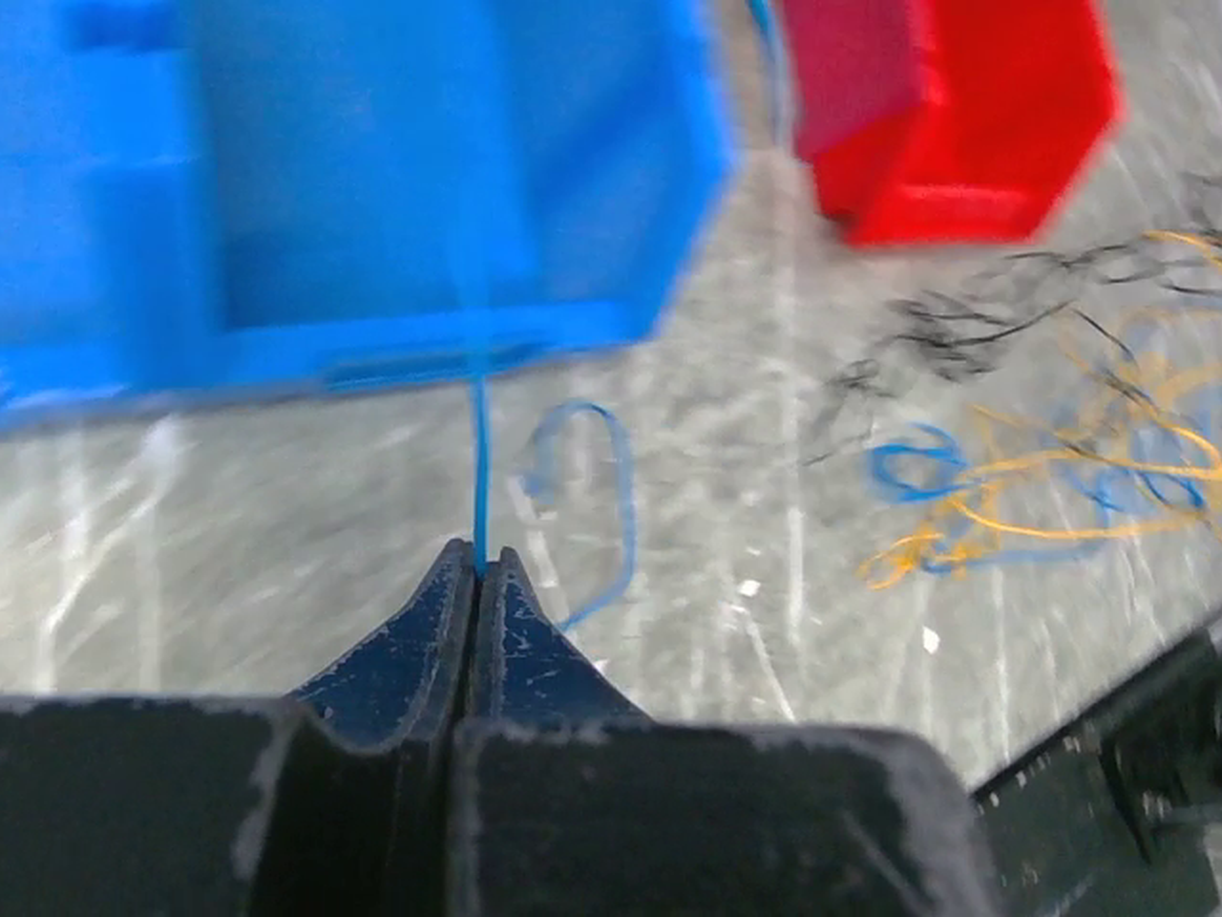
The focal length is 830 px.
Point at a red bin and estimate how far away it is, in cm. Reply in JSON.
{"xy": [896, 96], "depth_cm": 32.7}
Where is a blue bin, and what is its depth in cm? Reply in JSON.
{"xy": [20, 218], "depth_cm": 25.6}
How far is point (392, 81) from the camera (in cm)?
31.0
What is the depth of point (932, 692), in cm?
38.2
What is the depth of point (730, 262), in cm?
36.5
